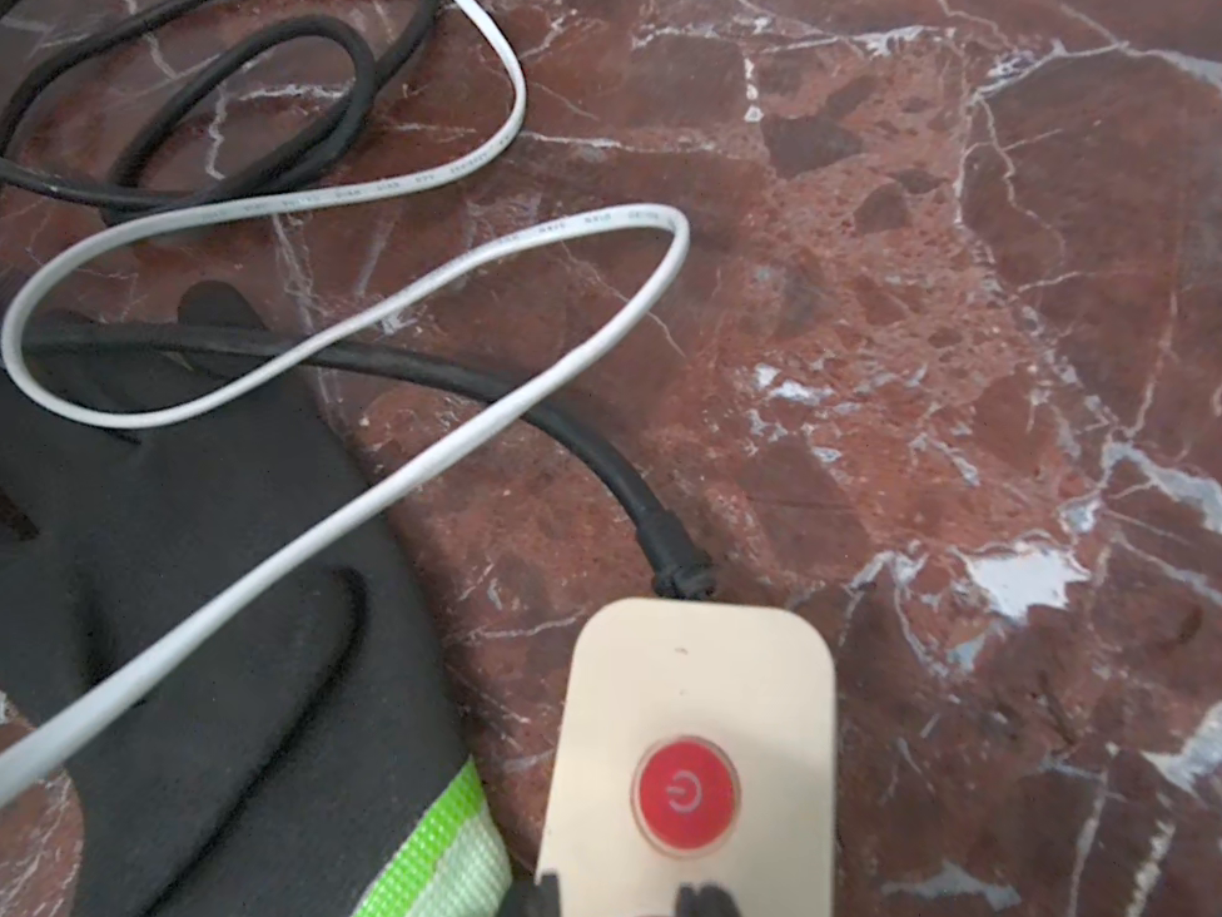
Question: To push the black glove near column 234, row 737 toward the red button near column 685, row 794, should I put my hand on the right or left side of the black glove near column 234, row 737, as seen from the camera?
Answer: left

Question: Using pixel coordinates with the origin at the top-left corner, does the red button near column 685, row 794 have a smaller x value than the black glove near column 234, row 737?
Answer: no

